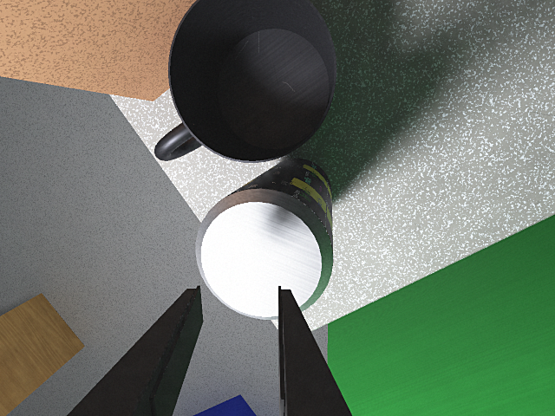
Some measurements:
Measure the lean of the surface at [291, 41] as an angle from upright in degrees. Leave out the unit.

90

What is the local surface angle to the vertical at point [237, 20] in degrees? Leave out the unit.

3

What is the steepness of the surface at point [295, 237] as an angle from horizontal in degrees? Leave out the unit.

0

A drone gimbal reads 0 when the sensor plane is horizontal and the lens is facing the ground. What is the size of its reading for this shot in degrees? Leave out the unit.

17

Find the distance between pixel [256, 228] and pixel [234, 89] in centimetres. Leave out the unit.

15

